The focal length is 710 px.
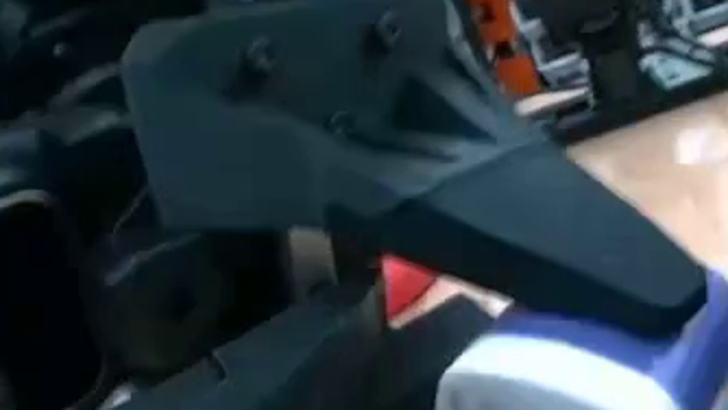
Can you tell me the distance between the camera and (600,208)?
94 mm

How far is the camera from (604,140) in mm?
576

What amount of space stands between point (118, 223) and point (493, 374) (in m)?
0.080

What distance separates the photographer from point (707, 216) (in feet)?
1.318

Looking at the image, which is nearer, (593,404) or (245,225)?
(593,404)

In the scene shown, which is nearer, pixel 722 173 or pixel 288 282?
pixel 288 282

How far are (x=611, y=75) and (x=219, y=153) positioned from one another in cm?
54.2

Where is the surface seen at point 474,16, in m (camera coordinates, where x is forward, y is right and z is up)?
(2.396, 0.379, 0.649)

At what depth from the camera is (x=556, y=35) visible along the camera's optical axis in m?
0.595

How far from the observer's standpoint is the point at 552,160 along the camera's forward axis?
0.102 m

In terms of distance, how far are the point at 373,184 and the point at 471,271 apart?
0.018m

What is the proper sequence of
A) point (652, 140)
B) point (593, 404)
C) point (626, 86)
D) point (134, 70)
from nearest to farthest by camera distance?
1. point (593, 404)
2. point (134, 70)
3. point (652, 140)
4. point (626, 86)

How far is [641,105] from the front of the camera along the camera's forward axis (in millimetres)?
573

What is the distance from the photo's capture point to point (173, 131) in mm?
107

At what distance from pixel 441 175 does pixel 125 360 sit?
2.74 inches

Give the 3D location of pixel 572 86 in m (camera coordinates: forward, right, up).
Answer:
(0.680, 0.207, 0.118)

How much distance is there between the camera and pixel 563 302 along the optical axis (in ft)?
0.284

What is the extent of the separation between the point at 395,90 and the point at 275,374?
6.4cm

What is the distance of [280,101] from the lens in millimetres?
114

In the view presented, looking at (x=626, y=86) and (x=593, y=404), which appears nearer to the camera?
(x=593, y=404)

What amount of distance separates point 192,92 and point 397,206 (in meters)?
0.033

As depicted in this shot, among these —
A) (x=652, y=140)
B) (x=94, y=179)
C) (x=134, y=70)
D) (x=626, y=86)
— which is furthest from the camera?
(x=626, y=86)

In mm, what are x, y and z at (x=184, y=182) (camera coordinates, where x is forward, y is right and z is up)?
(111, -26, 3)
